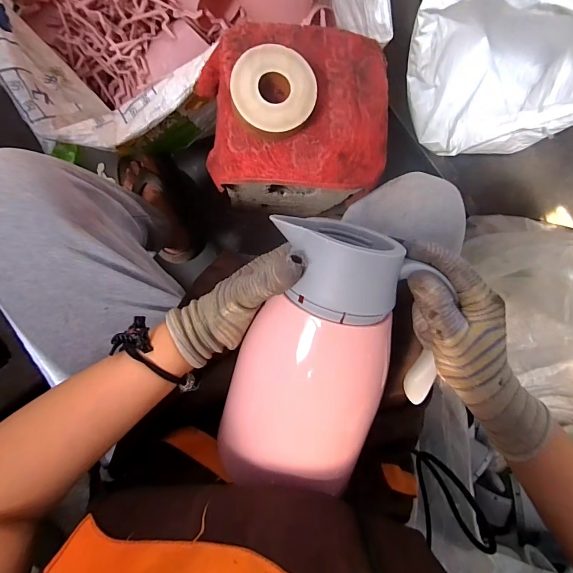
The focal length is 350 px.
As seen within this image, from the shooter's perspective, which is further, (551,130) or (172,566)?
(551,130)

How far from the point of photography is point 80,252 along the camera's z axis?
336 mm

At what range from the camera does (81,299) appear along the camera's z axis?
0.341 meters

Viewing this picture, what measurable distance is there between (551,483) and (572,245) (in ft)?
1.458

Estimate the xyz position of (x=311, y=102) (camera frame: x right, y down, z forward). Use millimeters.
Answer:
(30, -216, 391)

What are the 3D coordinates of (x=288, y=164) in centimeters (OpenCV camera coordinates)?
(0.3, -15.4, 42.6)

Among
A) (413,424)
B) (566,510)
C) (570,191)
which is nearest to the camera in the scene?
(566,510)

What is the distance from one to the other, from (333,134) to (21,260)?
0.362 metres

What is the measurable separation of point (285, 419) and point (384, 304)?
0.420ft

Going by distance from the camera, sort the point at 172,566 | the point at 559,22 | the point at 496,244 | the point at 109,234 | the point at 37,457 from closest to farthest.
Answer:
the point at 172,566
the point at 37,457
the point at 109,234
the point at 496,244
the point at 559,22

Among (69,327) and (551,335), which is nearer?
(69,327)

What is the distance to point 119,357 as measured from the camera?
0.284 m

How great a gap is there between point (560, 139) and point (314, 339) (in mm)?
1053

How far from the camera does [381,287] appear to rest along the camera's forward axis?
259 mm

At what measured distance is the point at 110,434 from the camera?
0.910ft

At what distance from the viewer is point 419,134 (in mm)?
695

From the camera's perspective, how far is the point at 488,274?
601 millimetres

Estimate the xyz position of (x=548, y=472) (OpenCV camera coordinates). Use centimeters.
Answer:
(21.6, 15.3, 29.1)

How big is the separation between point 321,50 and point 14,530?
21.28 inches

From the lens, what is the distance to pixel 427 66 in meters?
0.590

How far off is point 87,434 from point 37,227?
187 mm

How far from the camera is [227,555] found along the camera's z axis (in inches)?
8.67

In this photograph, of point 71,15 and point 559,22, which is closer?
point 71,15
